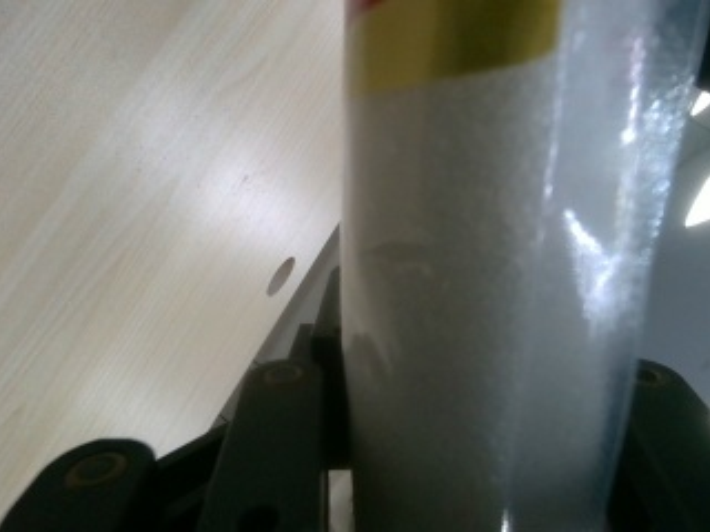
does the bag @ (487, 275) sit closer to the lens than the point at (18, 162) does yes
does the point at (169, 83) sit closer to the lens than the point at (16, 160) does no
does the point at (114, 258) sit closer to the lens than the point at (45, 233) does no
